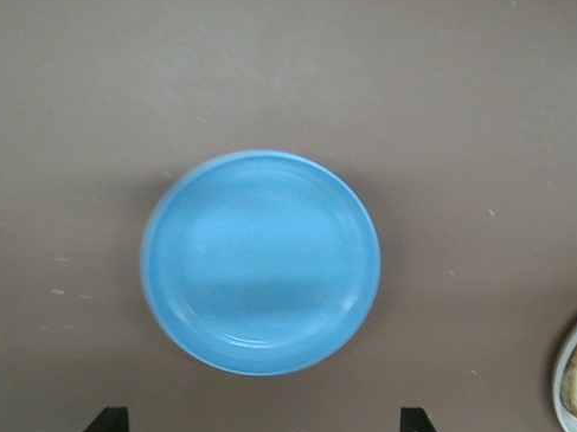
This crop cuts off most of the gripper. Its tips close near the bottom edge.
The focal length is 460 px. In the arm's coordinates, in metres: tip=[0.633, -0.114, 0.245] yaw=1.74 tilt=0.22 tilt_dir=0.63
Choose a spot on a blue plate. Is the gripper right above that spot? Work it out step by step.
Blue plate: at (261, 258)
Going straight down, the gripper lands at: (255, 236)
Error right in the picture ≈ 0.005 m
Error up in the picture ≈ -0.020 m
Picture right, in the arm's axes = (cos(yaw), sin(yaw)) = (cos(1.74), sin(1.74)) = (-0.168, 0.986)
Picture up, in the arm's axes = (-sin(yaw), cos(yaw)) = (-0.986, -0.168)
Move = error right × picture right + error up × picture up = 0.005 × (-0.168, 0.986) + (-0.020) × (-0.986, -0.168) = (0.019, 0.008) m
Goal = tip + move = (0.633, -0.114) + (0.019, 0.008) = (0.652, -0.106) m
Length of the move = √(0.019² + 0.008²) = 0.021 m
Lined up (within 0.02 m)? 0.021 ≥ 0.02, so no
